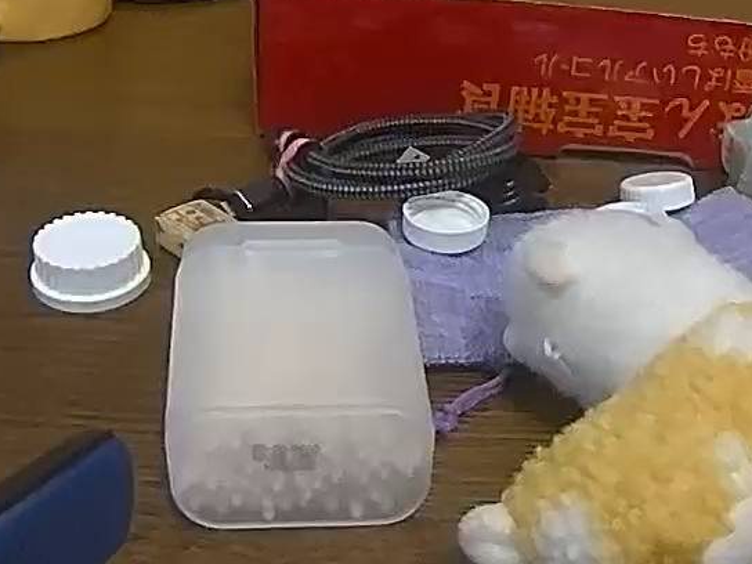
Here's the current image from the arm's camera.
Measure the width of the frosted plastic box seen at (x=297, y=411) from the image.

6.2 centimeters.

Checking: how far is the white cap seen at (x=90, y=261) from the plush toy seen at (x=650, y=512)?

20.1 centimeters.

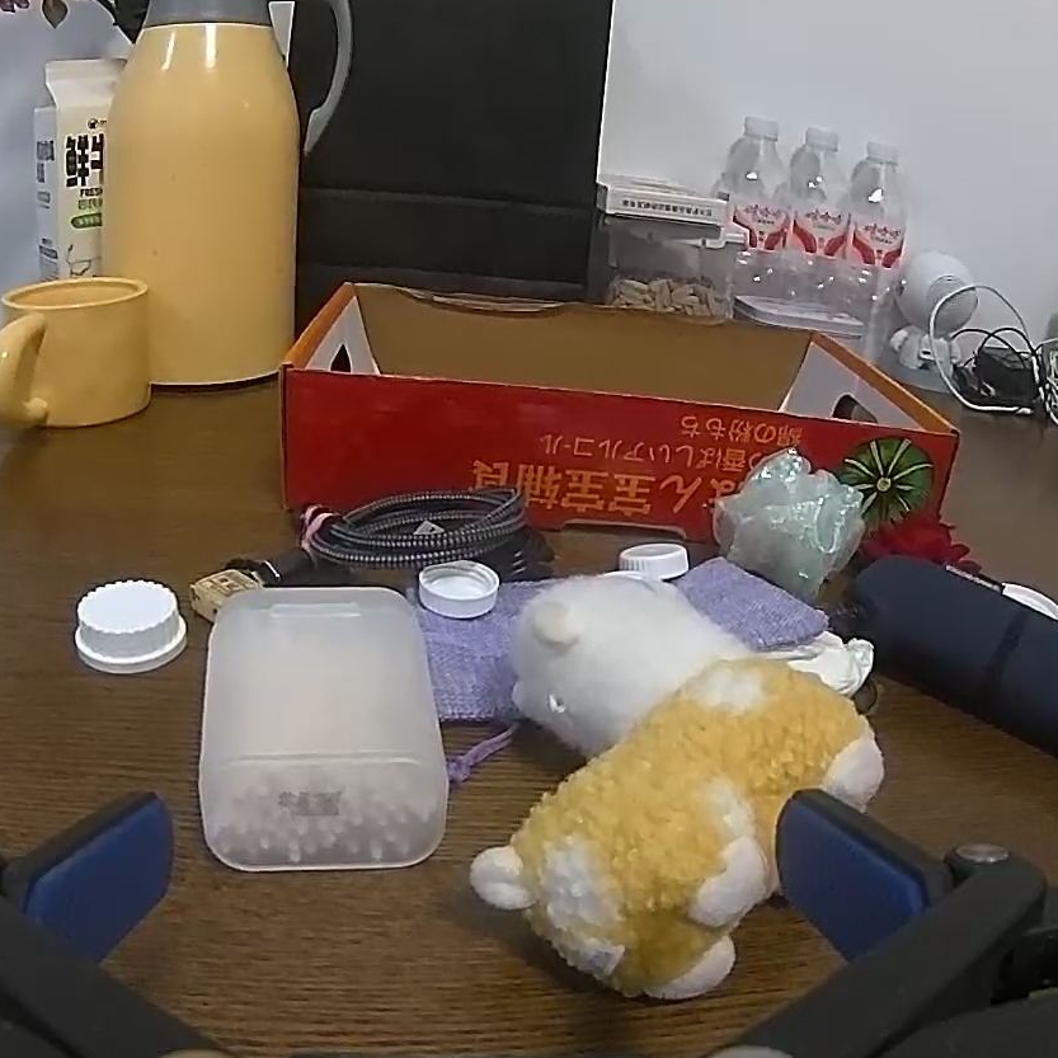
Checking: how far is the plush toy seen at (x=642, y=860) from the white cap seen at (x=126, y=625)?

20.3 centimeters.

